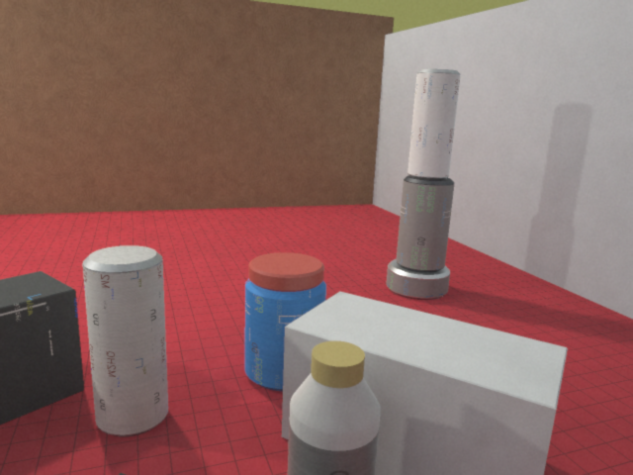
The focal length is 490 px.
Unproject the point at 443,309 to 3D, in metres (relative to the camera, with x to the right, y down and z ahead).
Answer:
(0.161, 0.091, 0.625)

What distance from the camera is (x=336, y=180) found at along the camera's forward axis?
123.4 centimetres

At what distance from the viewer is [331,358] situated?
271mm

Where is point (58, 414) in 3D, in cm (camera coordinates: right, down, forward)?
(-20.2, 13.9, 38.6)

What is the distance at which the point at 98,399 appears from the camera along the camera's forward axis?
35.6cm

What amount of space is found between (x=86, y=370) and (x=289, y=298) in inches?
8.10

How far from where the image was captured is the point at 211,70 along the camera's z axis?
3.496 ft

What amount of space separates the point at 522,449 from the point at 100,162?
0.991m

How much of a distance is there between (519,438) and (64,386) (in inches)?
13.57

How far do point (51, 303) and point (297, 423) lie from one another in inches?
9.01

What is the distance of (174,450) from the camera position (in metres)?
0.351

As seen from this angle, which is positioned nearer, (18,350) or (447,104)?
(18,350)

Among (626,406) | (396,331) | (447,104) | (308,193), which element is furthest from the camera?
(308,193)

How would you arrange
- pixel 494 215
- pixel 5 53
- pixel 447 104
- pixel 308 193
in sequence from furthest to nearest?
pixel 308 193, pixel 5 53, pixel 494 215, pixel 447 104

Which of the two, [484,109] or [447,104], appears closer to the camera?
[447,104]

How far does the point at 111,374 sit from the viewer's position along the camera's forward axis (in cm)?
34.5

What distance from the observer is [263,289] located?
1.344 feet

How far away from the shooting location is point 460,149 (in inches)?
36.66

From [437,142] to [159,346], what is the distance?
0.413m

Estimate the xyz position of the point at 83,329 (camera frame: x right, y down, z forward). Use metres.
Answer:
(-0.250, 0.098, 0.528)

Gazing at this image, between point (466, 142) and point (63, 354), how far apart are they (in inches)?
29.82

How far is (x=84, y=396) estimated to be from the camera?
0.410m

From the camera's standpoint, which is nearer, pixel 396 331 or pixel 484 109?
pixel 396 331
